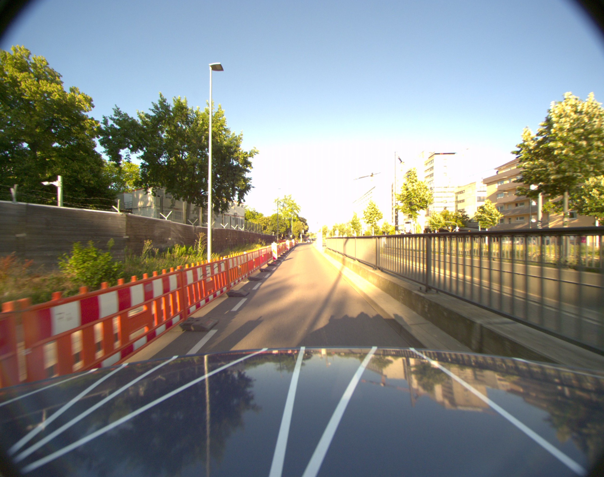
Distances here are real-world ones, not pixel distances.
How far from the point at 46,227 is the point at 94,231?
0.99m

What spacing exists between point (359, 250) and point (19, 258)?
9.77 m

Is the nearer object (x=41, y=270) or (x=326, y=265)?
(x=41, y=270)

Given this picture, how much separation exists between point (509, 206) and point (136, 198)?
68.6 meters

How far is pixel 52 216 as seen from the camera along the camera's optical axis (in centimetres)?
601

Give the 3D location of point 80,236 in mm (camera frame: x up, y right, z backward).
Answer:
(138, -6881, -6554)

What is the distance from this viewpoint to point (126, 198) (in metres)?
32.7

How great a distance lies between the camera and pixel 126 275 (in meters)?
6.59

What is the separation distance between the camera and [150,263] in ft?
26.6

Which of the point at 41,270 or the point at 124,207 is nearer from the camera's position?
the point at 41,270

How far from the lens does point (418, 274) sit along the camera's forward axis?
12.1 ft

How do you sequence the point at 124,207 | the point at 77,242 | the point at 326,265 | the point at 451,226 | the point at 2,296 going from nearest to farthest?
the point at 2,296 → the point at 77,242 → the point at 326,265 → the point at 124,207 → the point at 451,226

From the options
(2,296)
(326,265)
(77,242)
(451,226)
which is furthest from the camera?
(451,226)

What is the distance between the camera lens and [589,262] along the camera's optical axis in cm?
154

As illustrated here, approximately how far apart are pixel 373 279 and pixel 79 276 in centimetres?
729

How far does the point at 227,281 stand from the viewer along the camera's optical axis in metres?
6.06

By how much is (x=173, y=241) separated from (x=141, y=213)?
26093 mm

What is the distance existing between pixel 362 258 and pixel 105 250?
7.91m

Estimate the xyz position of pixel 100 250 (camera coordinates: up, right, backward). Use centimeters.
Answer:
(-33, -667, -698)

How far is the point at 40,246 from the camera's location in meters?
5.86

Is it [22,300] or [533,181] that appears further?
[533,181]

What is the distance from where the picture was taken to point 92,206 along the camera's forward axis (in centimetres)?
3458

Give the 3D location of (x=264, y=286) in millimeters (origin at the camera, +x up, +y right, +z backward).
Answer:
(-1632, -1395, -7564)
